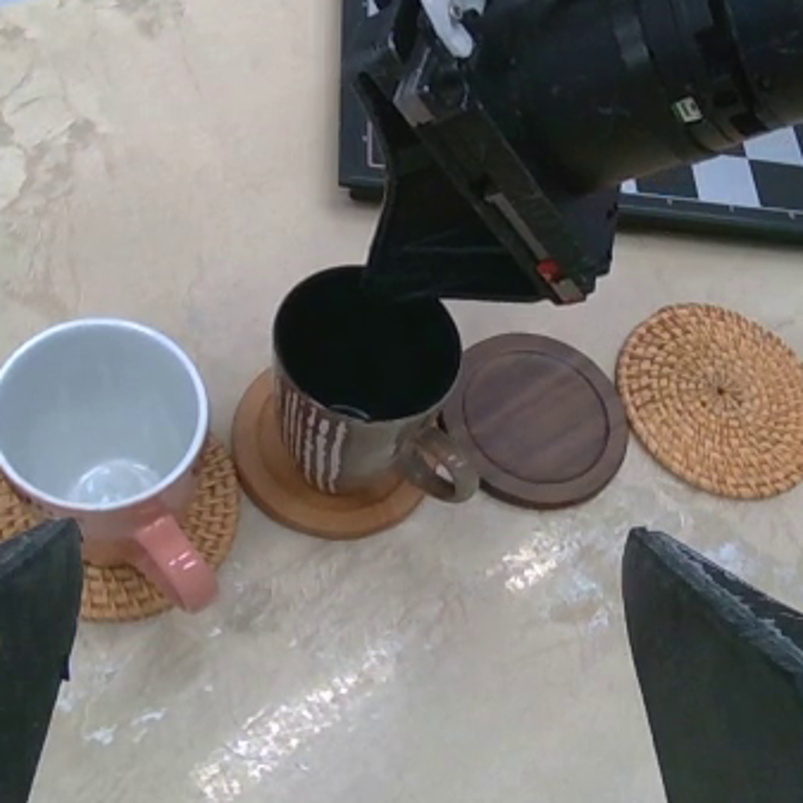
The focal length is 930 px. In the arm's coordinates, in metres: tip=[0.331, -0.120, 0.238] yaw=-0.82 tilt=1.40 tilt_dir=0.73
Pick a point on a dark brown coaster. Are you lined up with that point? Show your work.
Dark brown coaster: at (537, 413)
Spot straight below the gripper: (289, 786)
Offset right in the image ≈ 0.103 m
Offset up in the image ≈ 0.161 m
Image right, in the arm's axes = (cos(yaw), sin(yaw)) = (cos(-0.82), sin(-0.82)) = (0.682, -0.731)
Image up, in the arm's axes = (-sin(yaw), cos(yaw)) = (0.731, 0.682)
Move = offset right × image right + offset up × image up = 0.103 × (0.682, -0.731) + 0.161 × (0.731, 0.682) = (0.188, 0.035) m
Goal = tip + move = (0.331, -0.120) + (0.188, 0.035) = (0.519, -0.085) m
Length of the move = √(0.188² + 0.035²) = 0.191 m
Lined up (within 0.02 m)? 0.191 ≥ 0.02, so no
